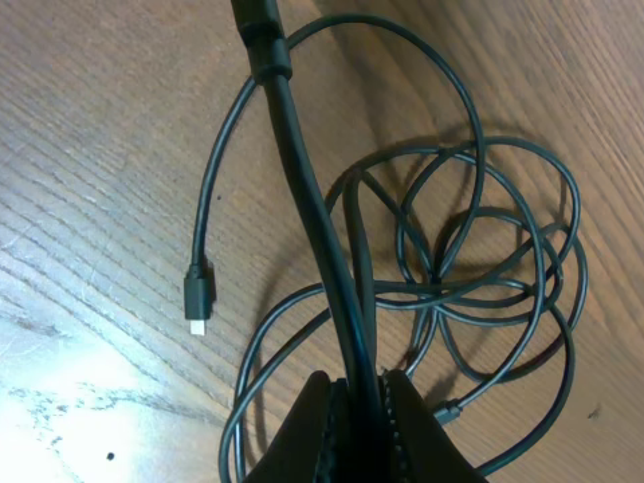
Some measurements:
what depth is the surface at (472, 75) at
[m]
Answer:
approximately 0.234m
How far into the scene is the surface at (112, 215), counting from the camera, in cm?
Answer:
approximately 19.8cm
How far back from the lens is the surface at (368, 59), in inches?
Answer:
approximately 8.5in
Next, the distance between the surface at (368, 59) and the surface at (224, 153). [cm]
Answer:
approximately 8.5cm
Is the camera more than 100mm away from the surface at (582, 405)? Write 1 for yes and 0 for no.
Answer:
1
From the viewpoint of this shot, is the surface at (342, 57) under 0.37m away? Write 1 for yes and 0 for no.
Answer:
1
